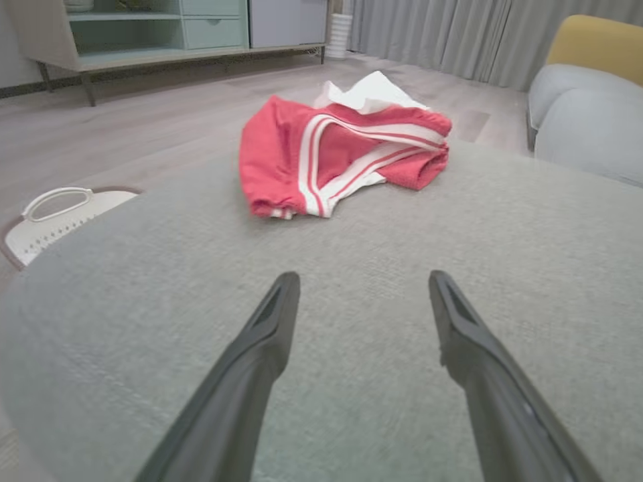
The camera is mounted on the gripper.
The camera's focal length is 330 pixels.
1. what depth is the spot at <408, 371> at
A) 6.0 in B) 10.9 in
A
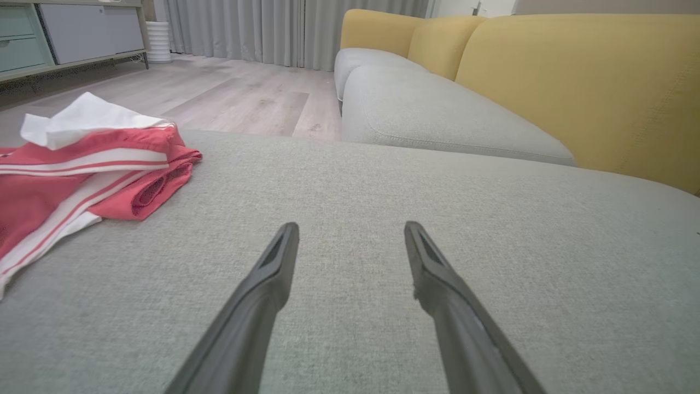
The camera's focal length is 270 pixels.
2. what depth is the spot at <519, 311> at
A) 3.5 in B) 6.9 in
B
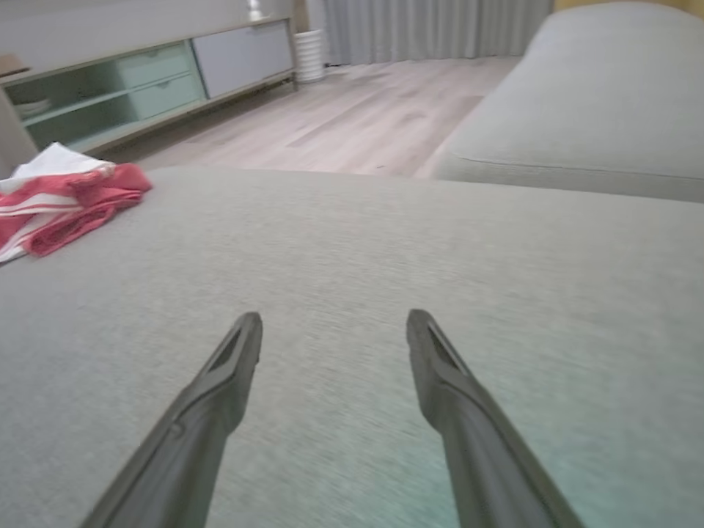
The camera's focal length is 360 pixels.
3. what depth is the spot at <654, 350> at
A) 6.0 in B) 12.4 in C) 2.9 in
A
